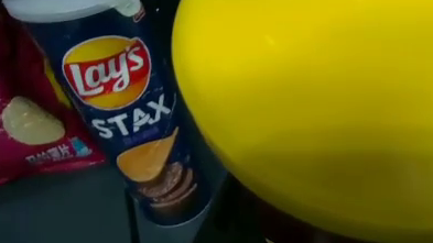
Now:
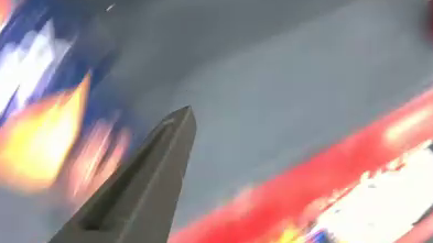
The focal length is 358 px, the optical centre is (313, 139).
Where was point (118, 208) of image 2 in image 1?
on the gripper
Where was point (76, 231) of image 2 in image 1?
on the gripper
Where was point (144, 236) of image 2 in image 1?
on the gripper
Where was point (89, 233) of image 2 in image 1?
on the gripper
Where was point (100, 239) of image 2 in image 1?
on the gripper
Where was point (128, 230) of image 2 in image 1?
on the gripper
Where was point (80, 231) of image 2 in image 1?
on the gripper
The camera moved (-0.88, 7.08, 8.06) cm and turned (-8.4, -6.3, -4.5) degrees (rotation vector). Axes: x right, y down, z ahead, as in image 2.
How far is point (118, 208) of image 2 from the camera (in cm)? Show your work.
In image 1: it moves with the camera, so can't triangulate
Depth by eye: about 8.3 cm
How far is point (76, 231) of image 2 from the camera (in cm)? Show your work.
In image 1: it moves with the camera, so can't triangulate
Depth by eye: about 7.6 cm
